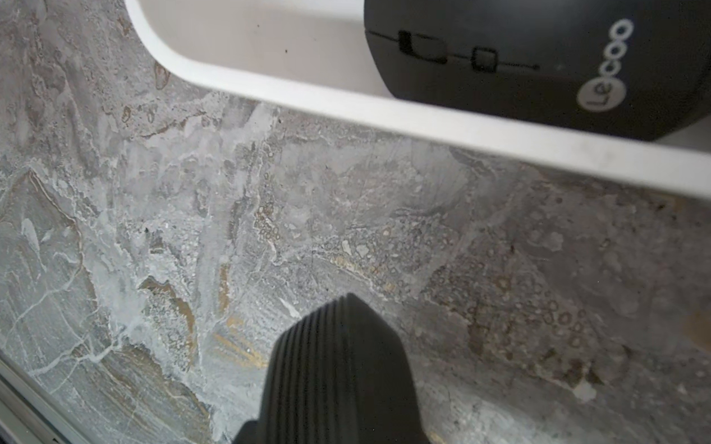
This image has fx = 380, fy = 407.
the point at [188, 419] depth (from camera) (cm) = 19.6
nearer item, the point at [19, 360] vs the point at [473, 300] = point at [473, 300]
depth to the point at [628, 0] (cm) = 8.6
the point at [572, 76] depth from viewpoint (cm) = 9.7
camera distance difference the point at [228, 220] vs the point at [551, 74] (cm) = 8.8
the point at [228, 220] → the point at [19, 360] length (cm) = 21.6
